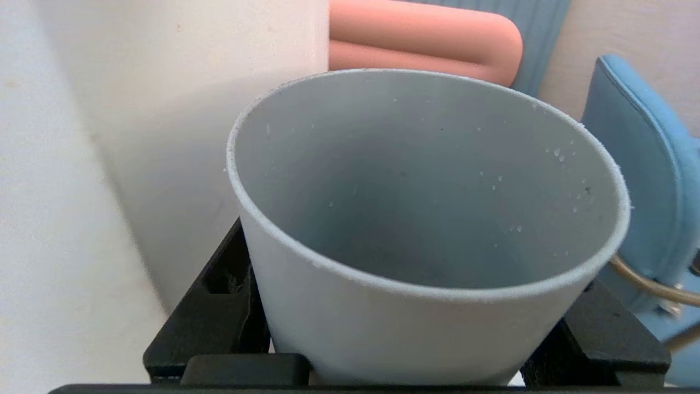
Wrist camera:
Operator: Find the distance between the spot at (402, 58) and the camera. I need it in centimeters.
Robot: 96.1 centimeters
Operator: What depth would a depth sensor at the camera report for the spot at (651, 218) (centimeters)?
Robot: 53.1 centimeters
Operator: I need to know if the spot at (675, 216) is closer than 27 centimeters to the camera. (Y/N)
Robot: N
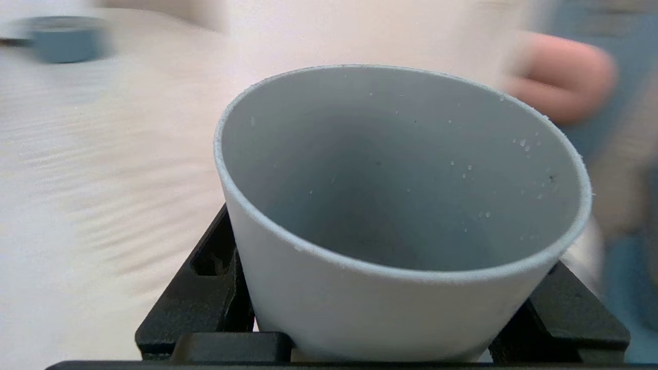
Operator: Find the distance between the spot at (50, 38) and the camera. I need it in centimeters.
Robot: 65.4 centimeters
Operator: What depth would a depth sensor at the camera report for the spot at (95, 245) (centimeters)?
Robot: 31.5 centimeters
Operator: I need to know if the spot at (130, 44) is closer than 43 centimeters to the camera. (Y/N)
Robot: N
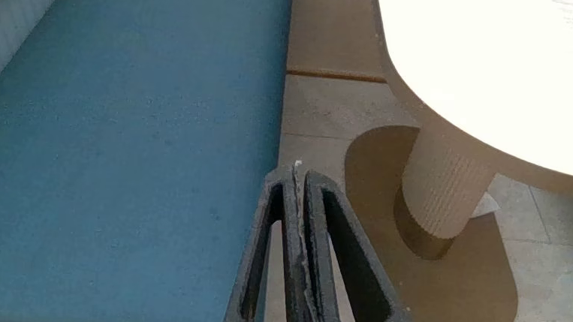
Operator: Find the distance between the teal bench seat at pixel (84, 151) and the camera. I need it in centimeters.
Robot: 74.5 centimeters
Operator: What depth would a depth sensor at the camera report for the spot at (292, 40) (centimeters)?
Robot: 170.0 centimeters
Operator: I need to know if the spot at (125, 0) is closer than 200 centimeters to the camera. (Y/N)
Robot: Y
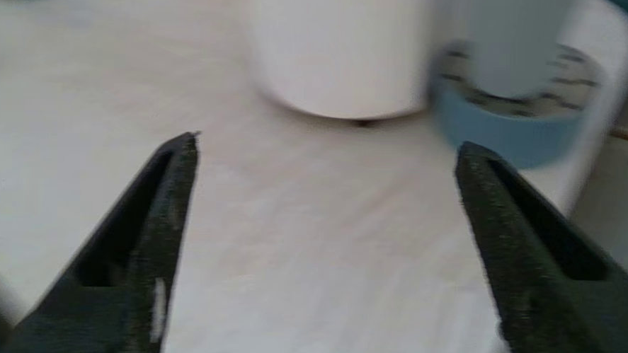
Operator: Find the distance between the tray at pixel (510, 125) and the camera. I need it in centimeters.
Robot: 35.6 centimeters
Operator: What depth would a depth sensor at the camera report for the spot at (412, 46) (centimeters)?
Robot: 37.1 centimeters
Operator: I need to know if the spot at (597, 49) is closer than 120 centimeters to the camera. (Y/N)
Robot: Y
